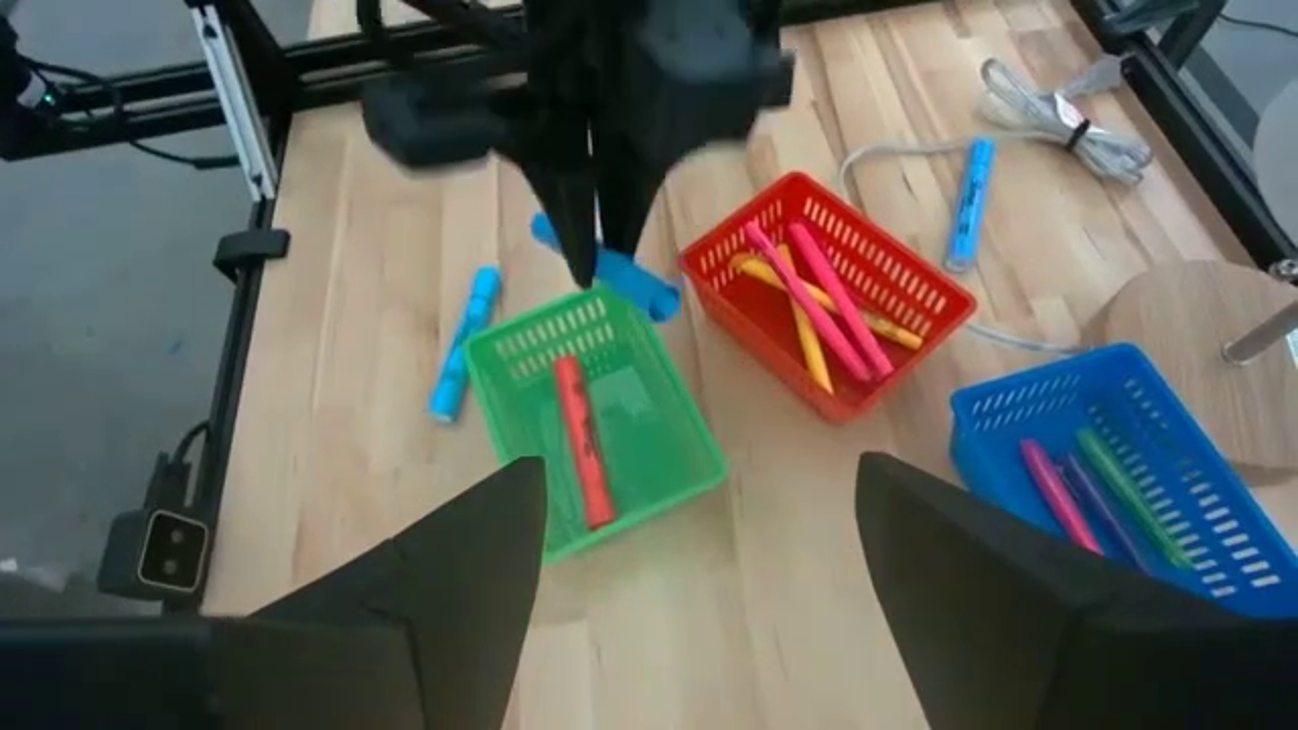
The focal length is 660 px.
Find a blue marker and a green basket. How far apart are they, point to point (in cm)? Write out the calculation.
Blue marker: at (453, 382), depth: about 45.1 cm
Green basket: at (664, 463), depth: about 42.1 cm
Gap across the image: about 15.3 cm
Depth gap = 45.1 - 42.1 = 3.0 cm
Straight-line distance = sqrt(gap across the image^2 + depth gap^2) = sqrt(15.3^2 + 3.0^2) = 15.6 cm
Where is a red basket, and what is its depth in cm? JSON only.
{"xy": [899, 286], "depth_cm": 43.0}
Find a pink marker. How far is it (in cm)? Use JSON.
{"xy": [804, 242], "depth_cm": 45.4}
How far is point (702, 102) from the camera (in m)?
0.220
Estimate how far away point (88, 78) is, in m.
0.634
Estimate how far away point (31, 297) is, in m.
1.699
